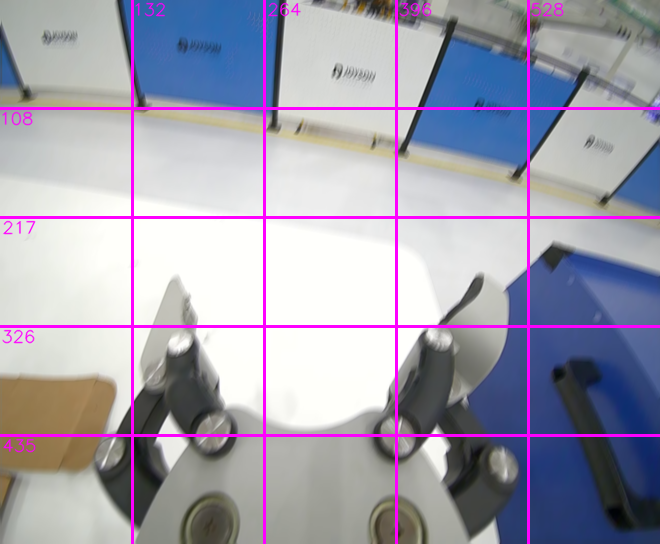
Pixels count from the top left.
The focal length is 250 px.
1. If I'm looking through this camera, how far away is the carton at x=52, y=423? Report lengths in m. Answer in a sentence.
From the viewpoint of this photo, the carton at x=52, y=423 is 0.2 m away.
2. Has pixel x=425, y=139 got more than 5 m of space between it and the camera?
No.
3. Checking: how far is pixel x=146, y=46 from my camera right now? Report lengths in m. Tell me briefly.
In camera coordinates, pixel x=146, y=46 has a depth of 2.1 m.
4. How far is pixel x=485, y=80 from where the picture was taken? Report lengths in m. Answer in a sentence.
Relative to the camera, pixel x=485, y=80 sits at a depth of 2.2 m.
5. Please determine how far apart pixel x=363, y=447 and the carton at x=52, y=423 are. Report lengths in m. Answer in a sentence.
The distance from pixel x=363, y=447 to the carton at x=52, y=423 is 0.3 m.
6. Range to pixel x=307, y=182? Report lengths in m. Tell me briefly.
The distance from the camera to pixel x=307, y=182 is 1.9 m.
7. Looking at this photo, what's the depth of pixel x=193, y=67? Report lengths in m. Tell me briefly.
The scene depth at pixel x=193, y=67 is 2.2 m.
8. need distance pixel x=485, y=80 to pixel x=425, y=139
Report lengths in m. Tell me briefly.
The distance separating pixel x=485, y=80 and pixel x=425, y=139 is roughly 0.8 m.
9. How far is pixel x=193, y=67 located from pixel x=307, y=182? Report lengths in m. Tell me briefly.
Going straight from pixel x=193, y=67 to pixel x=307, y=182 covers 1.6 m.
